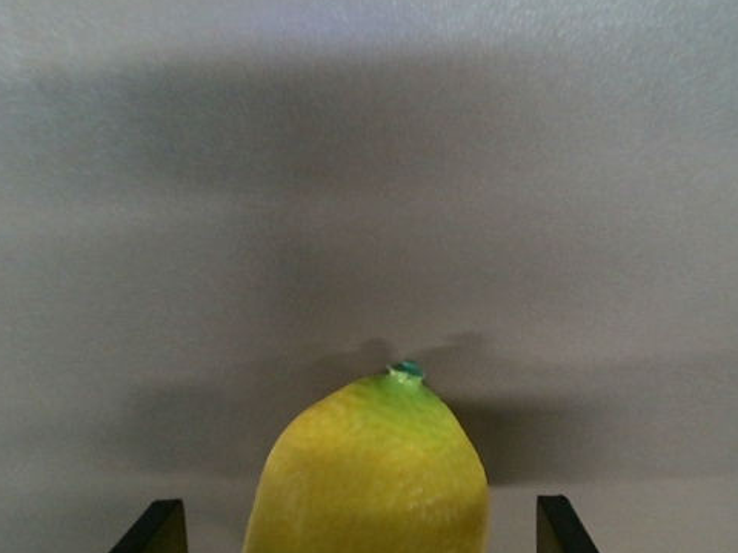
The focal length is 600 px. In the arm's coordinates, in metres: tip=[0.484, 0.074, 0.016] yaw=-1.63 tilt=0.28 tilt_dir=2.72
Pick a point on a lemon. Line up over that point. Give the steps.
Lemon: at (363, 518)
Where the gripper would land: (362, 506)
Gap right in the image: about 0.005 m
Gap up in the image: about 0.020 m, after correcting for the viewing angle (in raw pixels, the point is below the landing spot)
Image right, in the arm's axes = (cos(yaw), sin(yaw)) = (cos(-1.63), sin(-1.63)) = (-0.059, -0.998)
Image up, in the arm's axes = (-sin(yaw), cos(yaw)) = (0.998, -0.059)
Move = gap right * image right + gap up * image up = 0.005 * (-0.059, -0.998) + 0.020 * (0.998, -0.059) = (0.020, -0.006) m
Target = tip + move = (0.484, 0.074) + (0.020, -0.006) = (0.504, 0.068) m
Length of the move = sqrt(0.020^2 + (-0.006)^2) = 0.021 m
Lined up already (within 0.02 m)? 0.021 >= 0.02, so no
